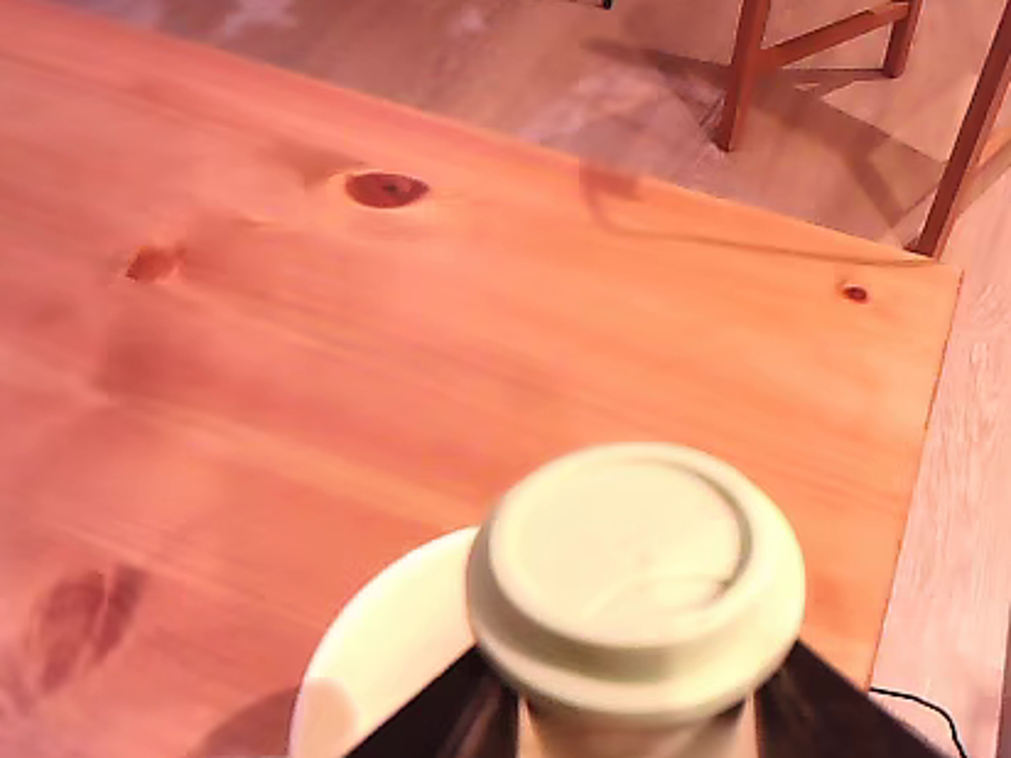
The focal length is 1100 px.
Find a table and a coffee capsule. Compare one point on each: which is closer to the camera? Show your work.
Table: at (165, 428), depth ≈ 31.9 cm
Coffee capsule: at (636, 594), depth ≈ 11.1 cm
Compare the depths: 11.1 < 31.9
Closer: coffee capsule
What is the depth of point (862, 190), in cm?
163.2
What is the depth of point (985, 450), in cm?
131.4
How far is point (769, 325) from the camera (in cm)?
37.0
